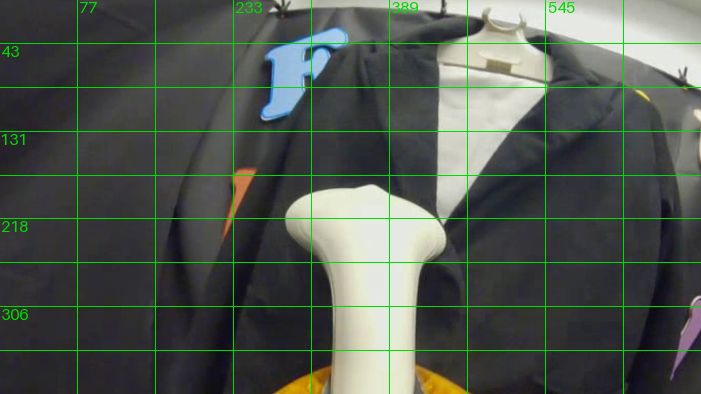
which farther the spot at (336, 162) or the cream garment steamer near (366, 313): The spot at (336, 162).
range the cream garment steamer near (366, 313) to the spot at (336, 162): 7.4 inches.
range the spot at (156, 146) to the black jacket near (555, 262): 33.1 inches.
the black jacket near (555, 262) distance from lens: 8.2 inches.
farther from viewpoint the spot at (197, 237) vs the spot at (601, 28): The spot at (601, 28).
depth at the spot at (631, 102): 9.8 inches.
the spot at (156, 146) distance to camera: 28.3 inches.
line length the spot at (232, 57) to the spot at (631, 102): 39.7 inches.
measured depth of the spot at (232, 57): 35.6 inches.
